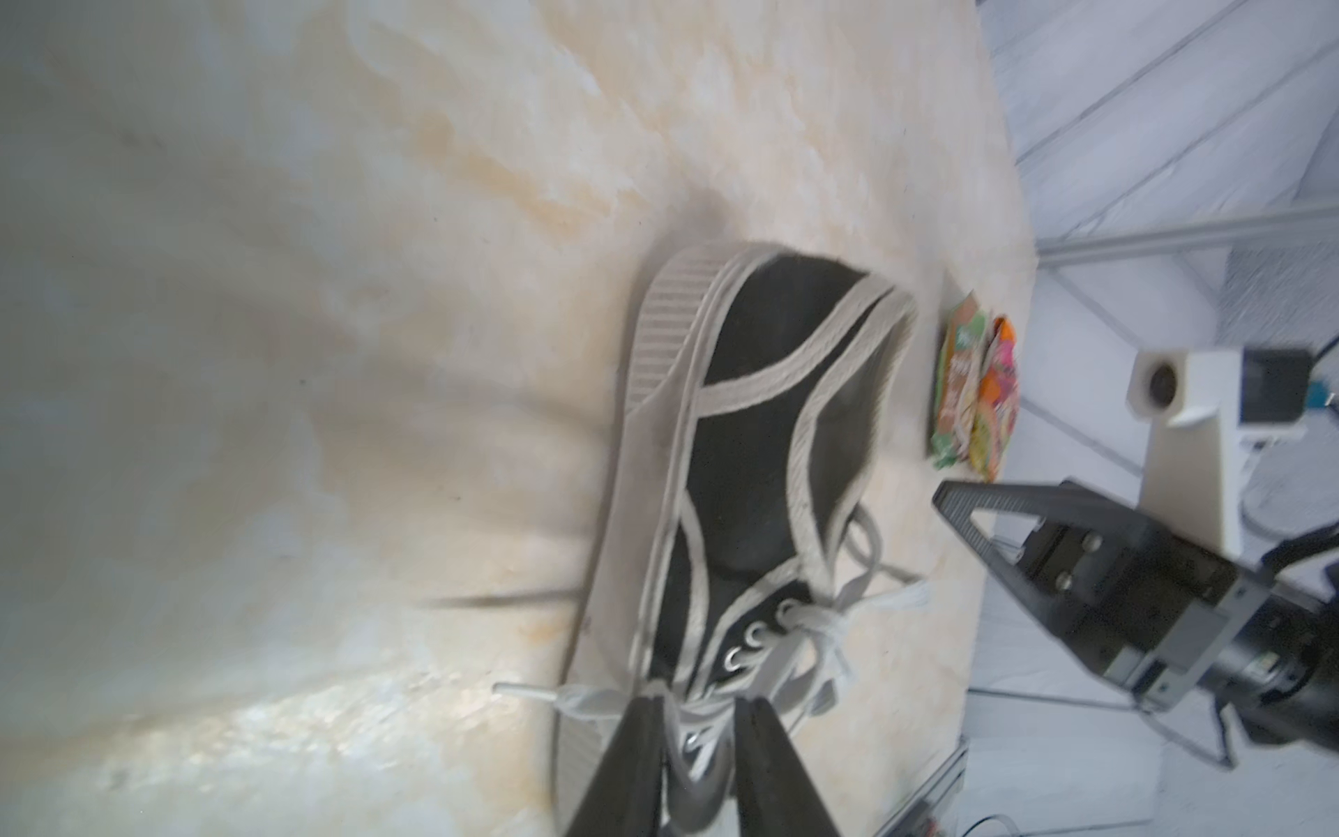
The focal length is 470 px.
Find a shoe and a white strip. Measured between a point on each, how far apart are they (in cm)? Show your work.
Shoe: at (769, 338), depth ~ 13.5 cm
White strip: at (736, 393), depth ~ 13.3 cm
Gap in the image plane ~ 1.8 cm
Depth gap = 13.5 - 13.3 = 0.2 cm
Straight-line distance = sqrt(gap in the image plane**2 + depth gap**2) = sqrt(1.8**2 + 0.2**2) = 1.8 cm
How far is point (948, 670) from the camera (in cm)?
58.5
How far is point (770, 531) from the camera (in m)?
0.137
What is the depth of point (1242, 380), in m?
0.185
